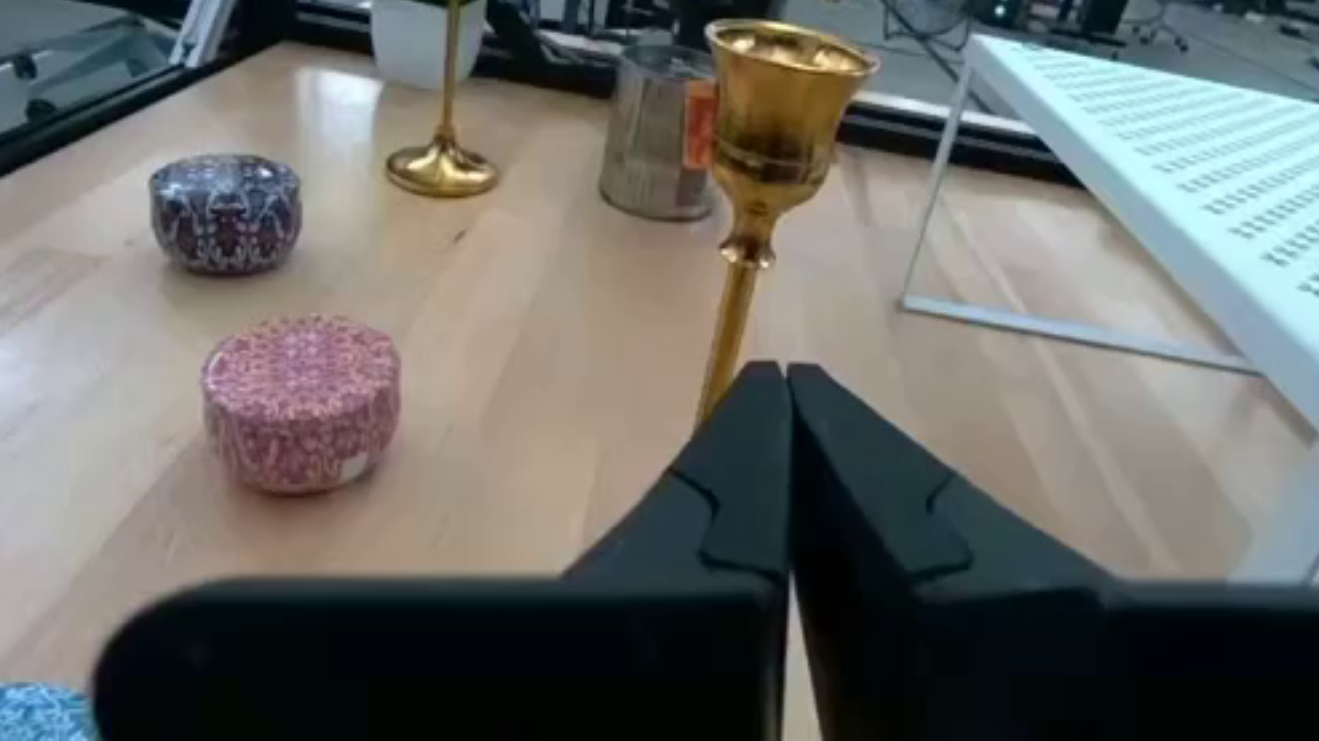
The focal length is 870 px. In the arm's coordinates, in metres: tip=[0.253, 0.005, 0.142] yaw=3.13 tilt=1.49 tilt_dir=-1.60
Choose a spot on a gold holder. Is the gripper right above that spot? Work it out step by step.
Gold holder: at (440, 169)
Where the gripper would land: below the image
Error right in the image ≈ -0.150 m
Error up in the image ≈ 0.399 m
Image right, in the arm's axes = (cos(yaw), sin(yaw)) = (cos(3.13), sin(3.13)) = (-1.000, 0.012)
Image up, in the arm's axes = (-sin(yaw), cos(yaw)) = (-0.012, -1.000)
Move = error right · image right + error up · image up = -0.150 · (-1.000, 0.012) + 0.399 · (-0.012, -1.000) = (0.145, -0.401) m
Target = tip + move = (0.253, 0.005) + (0.145, -0.401) = (0.398, -0.396) m
Length of the move = √(0.145² + (-0.401)²) = 0.426 m
Lined up (within 0.02 m)? 0.426 ≥ 0.02, so no
